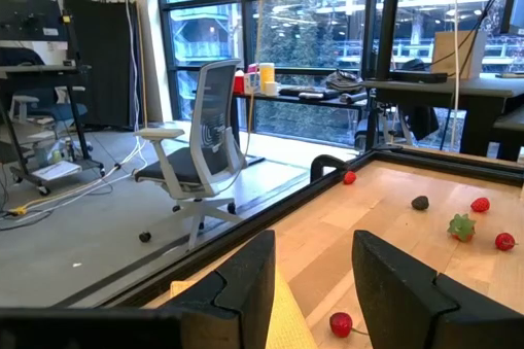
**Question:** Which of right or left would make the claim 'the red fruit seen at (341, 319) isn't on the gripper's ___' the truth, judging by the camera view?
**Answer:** left

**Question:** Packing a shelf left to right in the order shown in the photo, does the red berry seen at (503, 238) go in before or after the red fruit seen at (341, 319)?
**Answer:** after

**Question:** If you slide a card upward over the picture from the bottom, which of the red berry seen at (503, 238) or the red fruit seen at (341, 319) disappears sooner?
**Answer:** the red fruit

